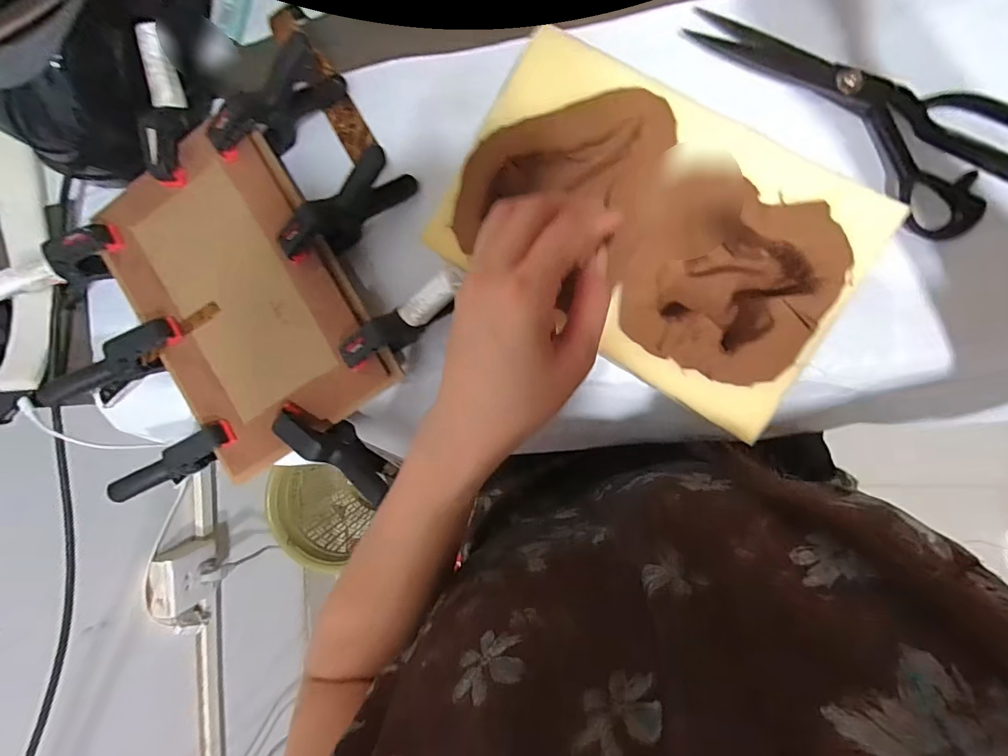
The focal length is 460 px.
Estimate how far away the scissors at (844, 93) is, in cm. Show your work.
Edges: (687, 29), (1007, 126)
Physical size across the view: about 23.0 cm
Size in the image = sqrt((1007 - 687)^2 + (126 - 29)^2) = 334 px
Distance from the camera = focal length * physical size / size in the image = 460 * 23.0 / 334 = 31.7 cm
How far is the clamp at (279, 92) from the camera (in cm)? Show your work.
Edges: (215, 148), (315, 53)
Physical size across the view: about 10.7 cm
Size in the image = sqrt((315 - 215)^2 + (148 - 53)^2) = 138 px
Distance from the camera = focal length * physical size / size in the image = 460 * 10.7 / 138 = 35.7 cm
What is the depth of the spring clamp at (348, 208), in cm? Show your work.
Edges: (281, 248), (386, 157)
Physical size across the view: about 10.6 cm
Size in the image = sqrt((386 - 281)^2 + (248 - 157)^2) = 139 px
Distance from the camera = focal length * physical size / size in the image = 460 * 10.6 / 139 = 35.1 cm
